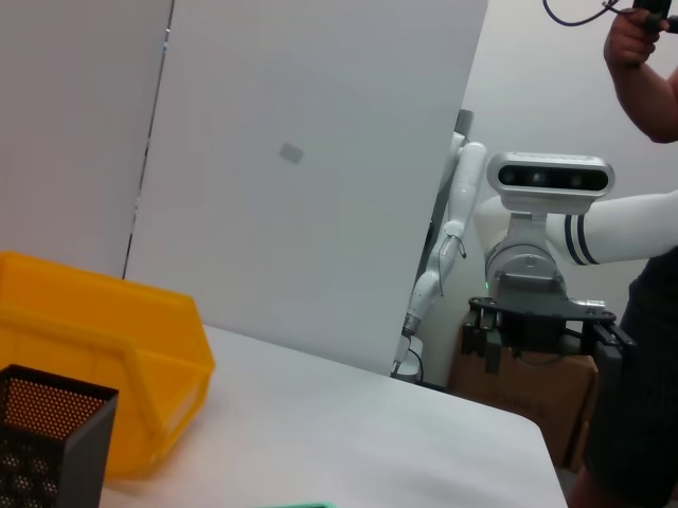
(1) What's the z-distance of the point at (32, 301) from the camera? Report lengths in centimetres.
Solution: Approximately 59.4 cm.
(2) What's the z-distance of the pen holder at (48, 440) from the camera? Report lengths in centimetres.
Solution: Approximately 33.4 cm.
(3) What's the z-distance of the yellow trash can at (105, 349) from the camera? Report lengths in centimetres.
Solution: Approximately 46.4 cm.
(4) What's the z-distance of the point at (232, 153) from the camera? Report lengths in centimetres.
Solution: Approximately 86.9 cm.
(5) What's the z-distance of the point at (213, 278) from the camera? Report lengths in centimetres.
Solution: Approximately 90.0 cm.
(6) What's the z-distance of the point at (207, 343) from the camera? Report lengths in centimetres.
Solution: Approximately 59.9 cm.
